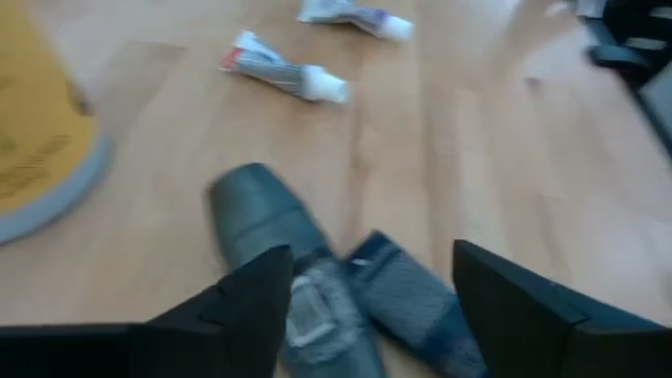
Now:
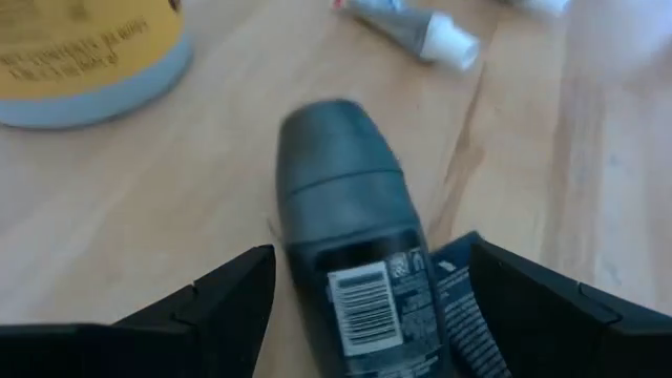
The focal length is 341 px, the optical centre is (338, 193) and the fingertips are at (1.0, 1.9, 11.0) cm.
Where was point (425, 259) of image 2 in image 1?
[338, 263]
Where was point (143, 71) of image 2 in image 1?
[71, 175]
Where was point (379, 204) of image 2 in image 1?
[292, 234]
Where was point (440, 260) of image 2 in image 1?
[354, 259]
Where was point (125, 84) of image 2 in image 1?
[57, 190]
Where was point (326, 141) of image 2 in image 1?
[243, 198]
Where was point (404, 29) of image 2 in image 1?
[286, 81]
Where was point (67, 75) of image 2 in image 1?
[4, 197]
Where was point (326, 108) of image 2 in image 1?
[239, 173]
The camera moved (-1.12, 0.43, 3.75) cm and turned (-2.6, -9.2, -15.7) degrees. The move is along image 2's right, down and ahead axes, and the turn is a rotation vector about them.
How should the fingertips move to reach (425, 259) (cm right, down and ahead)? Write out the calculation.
In image 1: (338, 263)
Lens distortion: small
Corrected for the turn = (338, 263) rotated by (2.6, 9.2, 15.7) degrees = (375, 253)
Parallax in x = 375 - 425 = -50 px
Pixels from centre = 375 - 338 = 37 px
Depth = (focal length · move right - pixels from centre · move ahead) / parallax = (341 · (-1.12) - 37 · 3.75) / (-50) = (-381.92 - 138.75) / (-50) = -520.67 / (-50) = 10.4 cm
Right of the camera = (x - centre x) · depth / focal length = (425 - 338) · 10.4 / 341 = 2.7 cm
Down from the camera = (y - centre y) · depth / focal length = (259 - 193) · 10.4 / 341 = 2.0 cm
Offset = (right, down, depth) - fingertips = (2.7, 2.0, 10.4) - (1.0, 1.9, 11.0) = (1.7, 0.1, -0.6) cm
If I closed now, would that point be between the fingertips? yes
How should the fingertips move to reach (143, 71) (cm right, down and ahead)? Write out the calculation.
In image 1: (71, 175)
Lens distortion: small
Corrected for the turn = (71, 175) rotated by (2.6, 9.2, 15.7) degrees = (163, 104)
Parallax in y = 104 - 71 = 33 px
Pixels from centre = 104 - 193 = -89 px
Depth = (focal length · move down - pixels from centre · move ahead) / parallax = (341 · 0.43 - (-89) · 3.75) / 33 = (146.63 - (-333.75)) / 33 = 480.38 / 33 = 14.6 cm
Right of the camera ≈ -8.5 cm
Down from the camera ≈ -5.3 cm
Offset = (right, down, depth) - fingertips = (-8.5, -5.3, 14.6) - (1.0, 1.9, 11.0) = (-9.5, -7.2, 3.6) cm
If I closed now, would that point be between the fingertips? no
